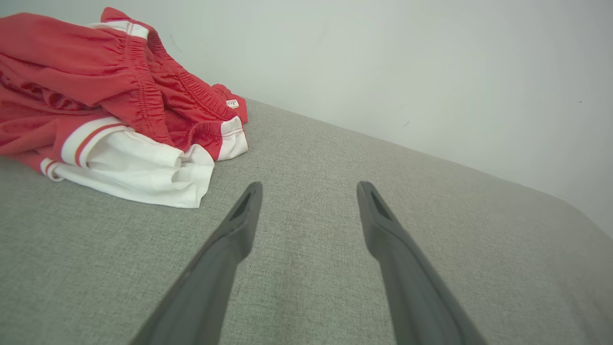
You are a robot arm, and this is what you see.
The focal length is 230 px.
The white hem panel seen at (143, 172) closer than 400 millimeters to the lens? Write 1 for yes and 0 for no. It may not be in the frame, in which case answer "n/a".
1
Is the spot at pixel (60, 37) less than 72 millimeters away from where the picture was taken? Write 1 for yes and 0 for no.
0
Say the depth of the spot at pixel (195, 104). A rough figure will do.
261 millimeters
